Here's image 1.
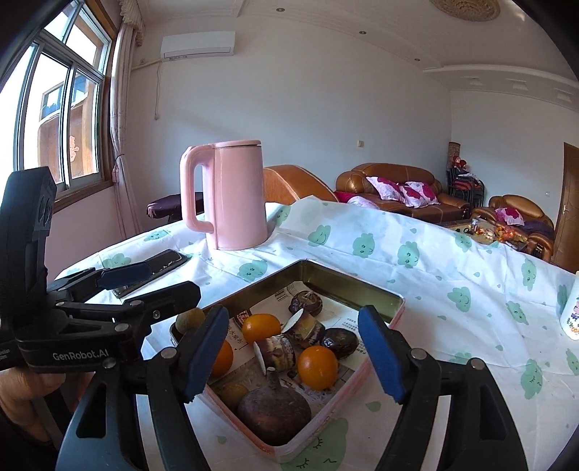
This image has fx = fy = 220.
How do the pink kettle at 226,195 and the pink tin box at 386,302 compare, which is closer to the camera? the pink tin box
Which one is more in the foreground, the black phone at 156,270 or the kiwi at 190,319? the kiwi
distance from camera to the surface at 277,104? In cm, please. about 212.3 centimeters
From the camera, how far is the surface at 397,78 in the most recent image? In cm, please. about 245.8 centimeters
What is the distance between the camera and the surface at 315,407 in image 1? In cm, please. about 15.2 centimeters
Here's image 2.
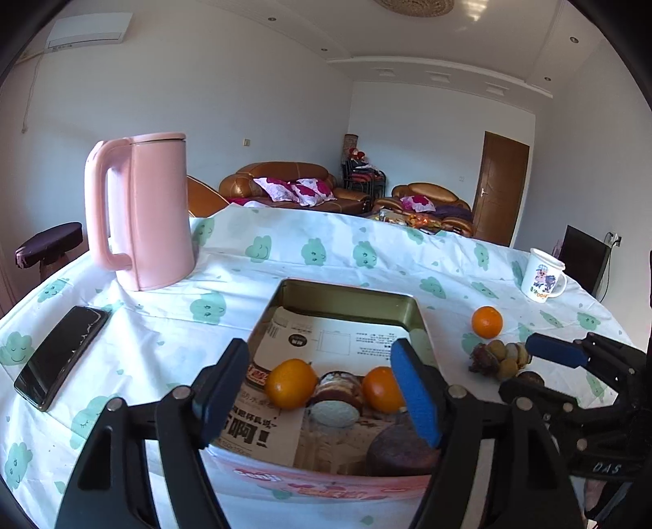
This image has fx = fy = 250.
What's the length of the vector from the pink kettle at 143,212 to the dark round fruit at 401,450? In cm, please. about 36.0 centimeters
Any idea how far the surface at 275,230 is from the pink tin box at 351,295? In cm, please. about 22.9 centimeters
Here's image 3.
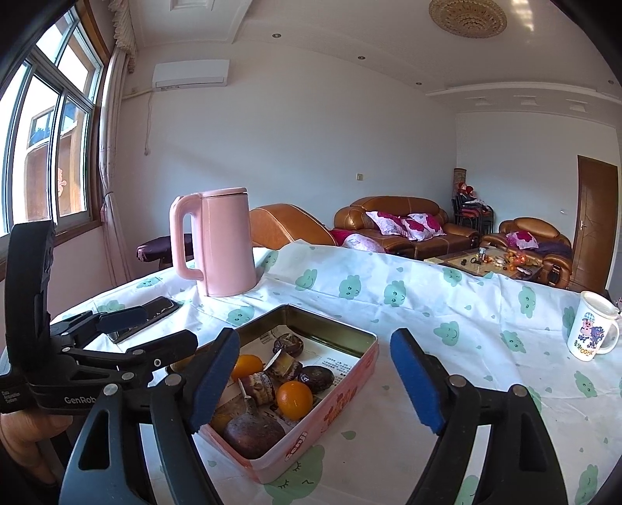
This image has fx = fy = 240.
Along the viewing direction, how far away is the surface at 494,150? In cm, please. about 303.2 centimeters
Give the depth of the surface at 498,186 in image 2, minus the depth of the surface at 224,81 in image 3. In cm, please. 148.1 centimeters
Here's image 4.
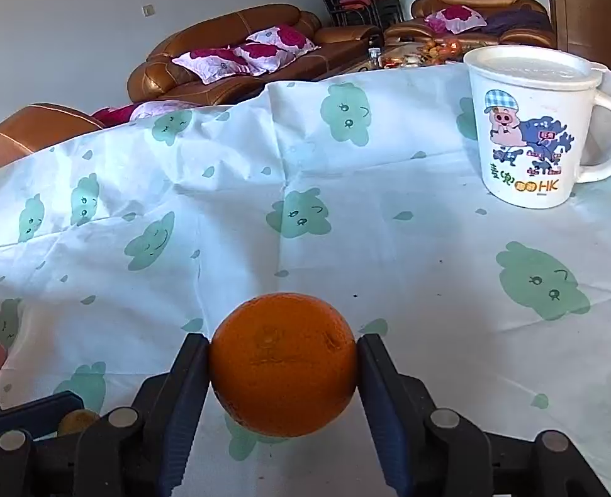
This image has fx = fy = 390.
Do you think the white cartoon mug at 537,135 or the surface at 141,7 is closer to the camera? the white cartoon mug at 537,135
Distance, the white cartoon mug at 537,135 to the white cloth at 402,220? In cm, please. about 10.8 centimeters
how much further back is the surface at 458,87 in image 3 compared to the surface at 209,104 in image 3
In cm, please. about 63.4 centimeters
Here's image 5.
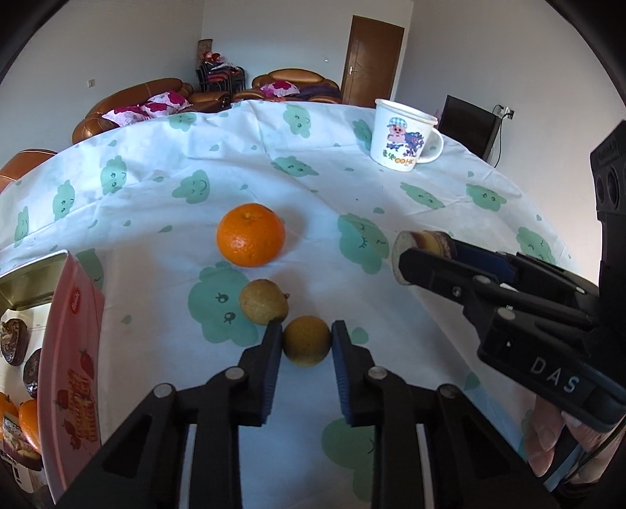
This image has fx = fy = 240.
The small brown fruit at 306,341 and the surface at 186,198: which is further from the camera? the surface at 186,198
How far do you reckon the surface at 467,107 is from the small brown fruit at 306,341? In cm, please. about 196.5 centimeters
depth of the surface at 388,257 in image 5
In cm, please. about 17.9 centimeters
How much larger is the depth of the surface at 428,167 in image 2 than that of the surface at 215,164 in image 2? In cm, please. about 145.8 centimeters
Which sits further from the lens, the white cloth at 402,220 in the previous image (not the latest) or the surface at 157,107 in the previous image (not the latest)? the surface at 157,107 in the previous image (not the latest)
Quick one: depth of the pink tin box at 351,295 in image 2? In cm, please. about 27.4 centimeters
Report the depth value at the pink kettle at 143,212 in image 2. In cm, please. about 25.7 centimeters
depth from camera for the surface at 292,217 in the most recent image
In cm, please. about 20.7 centimeters
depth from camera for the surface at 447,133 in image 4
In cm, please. about 30.7 centimeters
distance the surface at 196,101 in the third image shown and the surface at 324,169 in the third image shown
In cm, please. about 168.6 centimeters
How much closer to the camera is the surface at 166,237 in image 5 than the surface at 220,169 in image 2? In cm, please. 225.0 centimeters
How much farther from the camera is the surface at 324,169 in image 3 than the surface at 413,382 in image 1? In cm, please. 262.1 centimeters
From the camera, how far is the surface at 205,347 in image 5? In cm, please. about 12.3 centimeters
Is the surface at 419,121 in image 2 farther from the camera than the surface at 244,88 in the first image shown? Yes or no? yes
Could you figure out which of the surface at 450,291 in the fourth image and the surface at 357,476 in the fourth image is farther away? the surface at 450,291 in the fourth image
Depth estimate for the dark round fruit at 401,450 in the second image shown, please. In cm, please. about 10.7 centimeters
